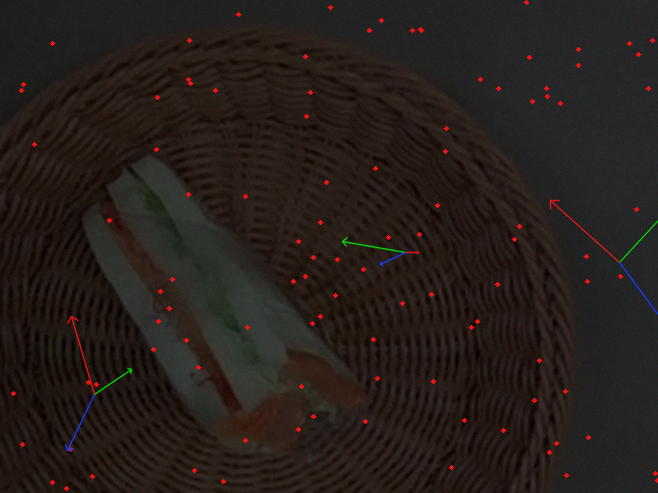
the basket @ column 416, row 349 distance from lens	18.3 inches
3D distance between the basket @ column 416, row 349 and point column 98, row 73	7.6 inches
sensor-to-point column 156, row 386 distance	18.4 inches
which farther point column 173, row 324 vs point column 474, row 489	point column 474, row 489
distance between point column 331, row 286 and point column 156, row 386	3.9 inches
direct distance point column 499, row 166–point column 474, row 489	6.0 inches
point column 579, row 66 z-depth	18.3 inches
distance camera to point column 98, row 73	16.3 inches
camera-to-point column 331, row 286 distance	18.0 inches
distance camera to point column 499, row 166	16.3 inches
